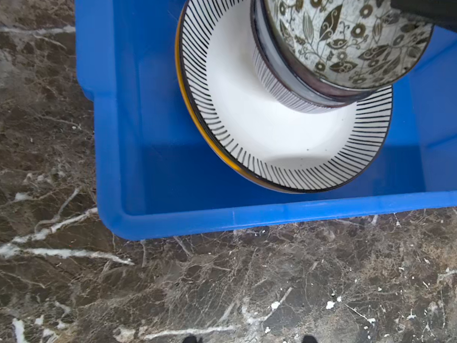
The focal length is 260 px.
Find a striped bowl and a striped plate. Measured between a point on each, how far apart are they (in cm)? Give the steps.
Striped bowl: pixel (276, 84), depth ~ 18.3 cm
Striped plate: pixel (281, 168), depth ~ 22.7 cm
Gap in the image plane ~ 5.1 cm
Depth gap = 22.7 - 18.3 = 4.4 cm
Total distance = sqrt(gap in the image plane**2 + depth gap**2) = sqrt(5.1**2 + 4.4**2) = 6.7 cm
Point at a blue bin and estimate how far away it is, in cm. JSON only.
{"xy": [281, 215], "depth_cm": 16.3}
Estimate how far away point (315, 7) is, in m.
0.203
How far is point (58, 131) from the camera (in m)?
0.219
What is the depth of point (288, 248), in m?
0.269
